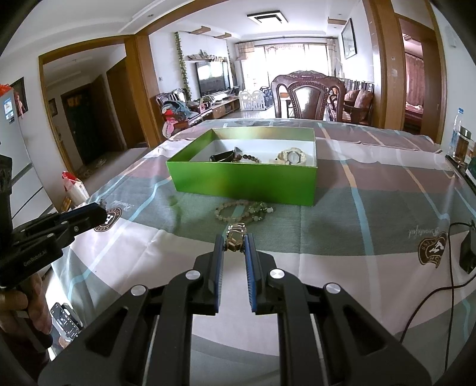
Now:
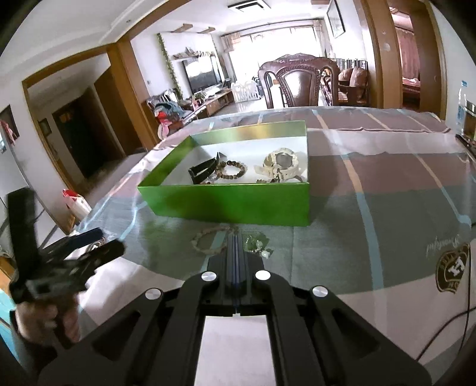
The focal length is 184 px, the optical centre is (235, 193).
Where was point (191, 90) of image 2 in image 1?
[200, 93]
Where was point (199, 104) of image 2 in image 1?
[206, 108]
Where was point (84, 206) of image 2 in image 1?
[82, 191]
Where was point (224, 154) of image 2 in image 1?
[240, 149]
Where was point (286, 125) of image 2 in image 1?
[297, 130]
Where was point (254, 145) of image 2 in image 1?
[268, 143]
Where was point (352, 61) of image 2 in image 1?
[360, 83]
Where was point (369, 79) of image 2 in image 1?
[374, 102]
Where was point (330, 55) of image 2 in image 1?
[339, 75]
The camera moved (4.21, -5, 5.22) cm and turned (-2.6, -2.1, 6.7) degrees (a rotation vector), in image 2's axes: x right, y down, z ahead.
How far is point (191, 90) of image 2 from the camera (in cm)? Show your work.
In image 1: (200, 93)
Lens distortion: too large to triangulate
Estimated depth ≈ 384.3 cm
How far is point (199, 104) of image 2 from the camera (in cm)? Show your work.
In image 1: (206, 108)
Lens distortion: too large to triangulate
Estimated depth ≈ 353.8 cm
